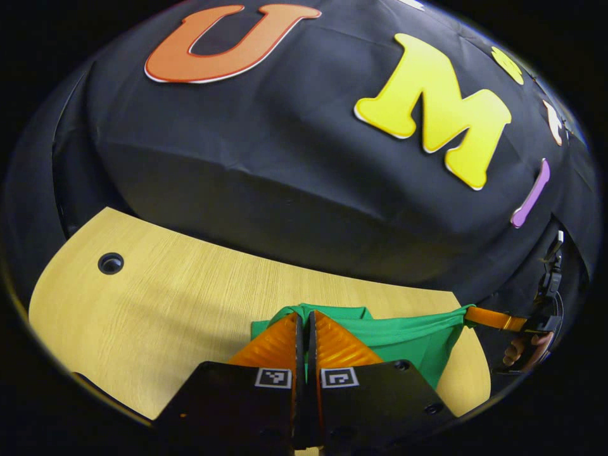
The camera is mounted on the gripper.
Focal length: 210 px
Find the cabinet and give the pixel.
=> I can't spot any cabinet.
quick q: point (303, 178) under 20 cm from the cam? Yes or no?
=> No
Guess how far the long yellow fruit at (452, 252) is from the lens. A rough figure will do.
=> I don't see a long yellow fruit.
